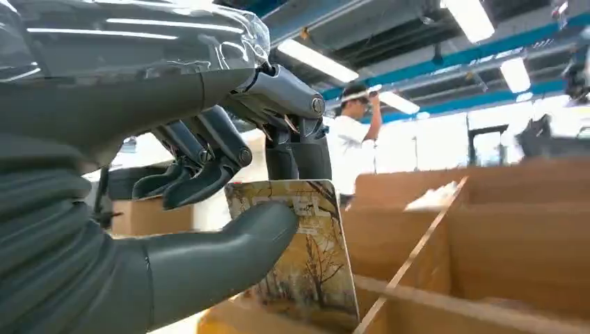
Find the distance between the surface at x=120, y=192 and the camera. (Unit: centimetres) It's 91.0 cm away.
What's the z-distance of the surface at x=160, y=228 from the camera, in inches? Somewhere near 35.7 in.
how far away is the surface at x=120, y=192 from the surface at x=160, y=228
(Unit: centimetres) 16.5 cm
